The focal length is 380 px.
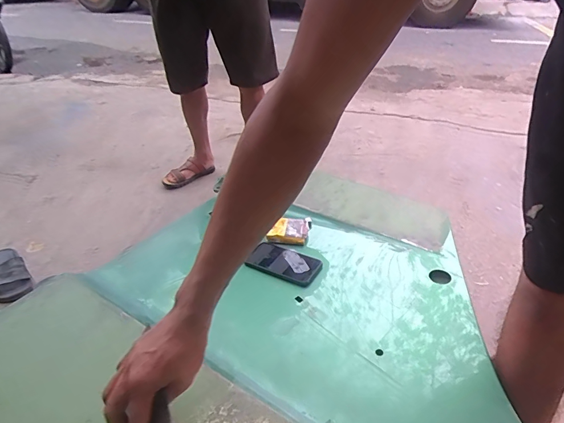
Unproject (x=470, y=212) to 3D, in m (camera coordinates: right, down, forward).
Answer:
(0.714, 0.004, 1.396)

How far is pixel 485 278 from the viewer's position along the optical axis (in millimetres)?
1092

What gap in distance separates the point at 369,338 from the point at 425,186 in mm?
1087

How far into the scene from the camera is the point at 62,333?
612 mm

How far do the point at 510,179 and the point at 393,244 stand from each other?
1140 millimetres

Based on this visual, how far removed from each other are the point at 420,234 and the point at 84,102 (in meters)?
2.360

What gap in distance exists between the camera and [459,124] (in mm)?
2545

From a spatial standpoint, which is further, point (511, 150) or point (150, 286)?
point (511, 150)

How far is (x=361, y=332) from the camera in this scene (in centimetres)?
60.5

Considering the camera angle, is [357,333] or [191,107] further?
[191,107]

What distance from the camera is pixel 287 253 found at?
0.763m

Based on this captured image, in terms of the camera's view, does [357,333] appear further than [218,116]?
No

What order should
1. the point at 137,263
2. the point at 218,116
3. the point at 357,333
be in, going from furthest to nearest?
the point at 218,116 → the point at 137,263 → the point at 357,333

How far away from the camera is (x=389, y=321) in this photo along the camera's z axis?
61.9cm

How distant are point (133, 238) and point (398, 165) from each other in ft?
3.830

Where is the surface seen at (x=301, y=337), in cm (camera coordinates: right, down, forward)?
(3.2, 20.2, 60.5)

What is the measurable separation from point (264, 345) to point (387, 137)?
167.3 centimetres

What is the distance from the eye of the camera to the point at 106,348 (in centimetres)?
58.9

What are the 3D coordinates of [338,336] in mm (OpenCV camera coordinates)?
(92, 202, 606)

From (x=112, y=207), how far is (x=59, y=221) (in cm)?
17.5

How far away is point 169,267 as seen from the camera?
0.754m

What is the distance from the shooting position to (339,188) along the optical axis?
0.978 meters

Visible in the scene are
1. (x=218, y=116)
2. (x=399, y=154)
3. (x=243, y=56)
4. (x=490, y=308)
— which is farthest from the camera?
(x=218, y=116)
